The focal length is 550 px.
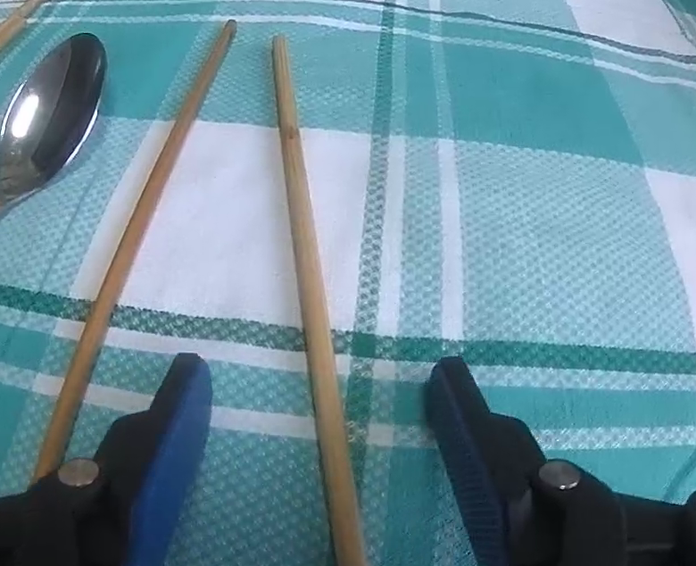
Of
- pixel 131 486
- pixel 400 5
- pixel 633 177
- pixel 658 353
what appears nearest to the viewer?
pixel 131 486

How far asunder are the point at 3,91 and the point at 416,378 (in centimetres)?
19.2

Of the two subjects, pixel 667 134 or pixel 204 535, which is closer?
pixel 204 535

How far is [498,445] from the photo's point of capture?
8.7 centimetres

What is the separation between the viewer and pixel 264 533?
0.344 feet

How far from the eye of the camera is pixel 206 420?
11.3 centimetres

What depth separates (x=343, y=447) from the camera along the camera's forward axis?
0.382ft

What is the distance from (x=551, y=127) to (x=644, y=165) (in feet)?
0.12

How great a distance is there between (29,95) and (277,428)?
0.13 metres

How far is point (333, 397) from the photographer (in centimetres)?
12.3

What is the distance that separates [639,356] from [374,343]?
0.238 feet

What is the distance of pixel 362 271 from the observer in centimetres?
14.4

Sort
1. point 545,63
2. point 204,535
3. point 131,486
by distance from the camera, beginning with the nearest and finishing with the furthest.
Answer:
point 131,486 < point 204,535 < point 545,63

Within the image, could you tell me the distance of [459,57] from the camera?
20.6 cm

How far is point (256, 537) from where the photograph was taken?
0.10 metres

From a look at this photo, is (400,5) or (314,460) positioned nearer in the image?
(314,460)

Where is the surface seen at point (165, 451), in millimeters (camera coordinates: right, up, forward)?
(-30, -28, 84)

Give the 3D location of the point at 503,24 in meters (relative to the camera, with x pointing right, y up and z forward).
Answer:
(0.074, 0.117, 0.226)

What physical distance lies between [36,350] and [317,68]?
0.14m

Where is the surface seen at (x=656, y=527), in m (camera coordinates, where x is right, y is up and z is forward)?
(0.046, -0.038, 0.067)

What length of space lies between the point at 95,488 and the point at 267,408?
0.05 meters

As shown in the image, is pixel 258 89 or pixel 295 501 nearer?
pixel 295 501

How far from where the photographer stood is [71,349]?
0.406 feet
